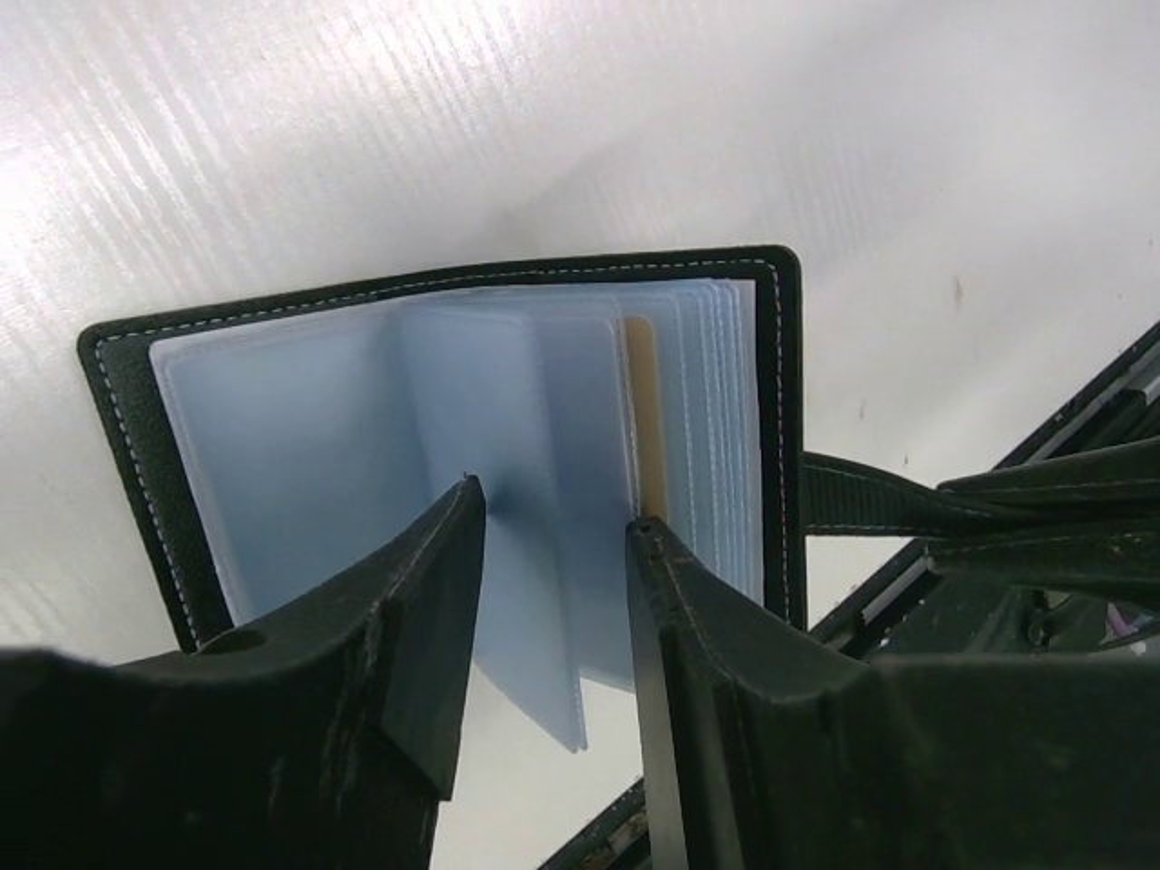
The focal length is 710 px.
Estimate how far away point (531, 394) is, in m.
0.138
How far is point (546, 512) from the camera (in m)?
0.147
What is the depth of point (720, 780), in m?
0.054
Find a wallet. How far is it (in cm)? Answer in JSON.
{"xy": [609, 390], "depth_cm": 13.3}
